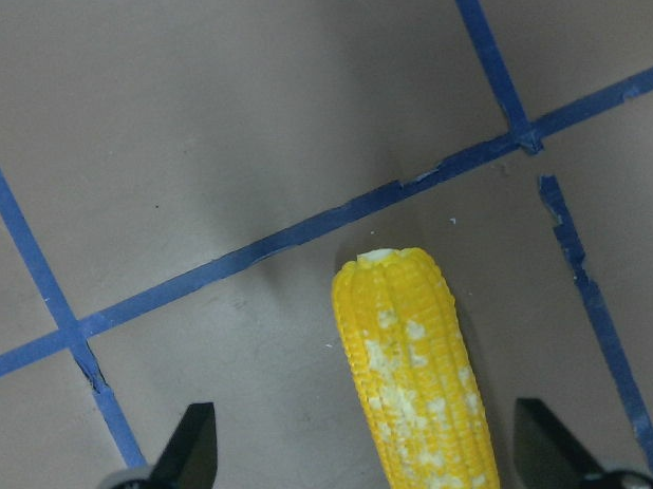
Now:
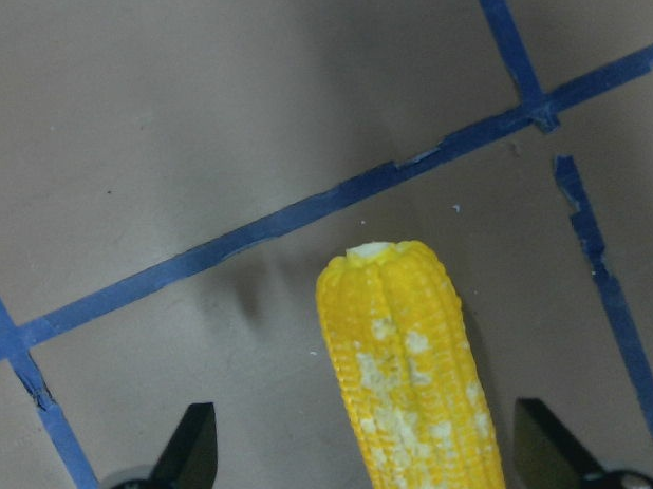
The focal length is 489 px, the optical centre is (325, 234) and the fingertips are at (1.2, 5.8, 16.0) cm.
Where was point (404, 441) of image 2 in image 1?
[405, 415]
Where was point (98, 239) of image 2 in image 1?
[147, 246]
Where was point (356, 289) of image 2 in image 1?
[365, 287]
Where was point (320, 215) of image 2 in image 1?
[336, 227]
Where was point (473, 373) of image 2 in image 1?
[465, 359]
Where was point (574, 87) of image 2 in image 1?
[556, 116]
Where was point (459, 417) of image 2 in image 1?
[451, 395]
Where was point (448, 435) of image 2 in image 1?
[442, 410]
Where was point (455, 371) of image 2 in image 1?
[449, 356]
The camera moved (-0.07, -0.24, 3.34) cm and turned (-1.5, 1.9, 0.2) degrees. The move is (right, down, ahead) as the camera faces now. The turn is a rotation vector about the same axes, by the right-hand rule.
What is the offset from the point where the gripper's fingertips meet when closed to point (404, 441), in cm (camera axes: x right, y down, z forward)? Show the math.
Match in image 1: (405, 415)
Lens distortion: small
With the camera's turn undone = (405, 415) rotated by (1.5, -1.9, -0.2) degrees = (388, 399)
Parallax in y = 399 - 441 = -42 px
Pixels from centre = 399 - 234 = 165 px
Depth = (focal length * move down - pixels from centre * move ahead) / parallax = (489 * (-0.24) - 165 * 3.34) / (-42) = (-117.36 - 551.1) / (-42) = -668.46 / (-42) = 15.9 cm
Right of the camera = (x - centre x) * depth / focal length = (404 - 325) * 15.9 / 489 = 2.6 cm
Down from the camera = (y - centre y) * depth / focal length = (441 - 234) * 15.9 / 489 = 6.7 cm
Offset = (right, down, depth) - fingertips = (2.6, 6.7, 15.9) - (1.2, 5.8, 16.0) = (1.4, 0.9, -0.1) cm
Between the fingers? yes
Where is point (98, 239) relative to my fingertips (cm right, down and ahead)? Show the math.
Match in image 1: (147, 246)
Lens distortion: small
With the camera's turn undone = (147, 246) rotated by (1.5, -1.9, -0.2) degrees = (128, 234)
Parallax in x = 128 - 98 = 30 px
Pixels from centre = 128 - 325 = -197 px
Depth = (focal length * move right - pixels from centre * move ahead) / parallax = (489 * (-0.07) - (-197) * 3.34) / 30 = (-34.23 - (-657.98)) / 30 = 623.75 / 30 = 20.8 cm
Right of the camera = (x - centre x) * depth / focal length = (98 - 325) * 20.8 / 489 = -9.7 cm
Down from the camera = (y - centre y) * depth / focal length = (239 - 234) * 20.8 / 489 = 0.2 cm
Offset = (right, down, depth) - fingertips = (-9.7, 0.2, 20.8) - (1.2, 5.8, 16.0) = (-10.9, -5.6, 4.8) cm
Between the fingers? no
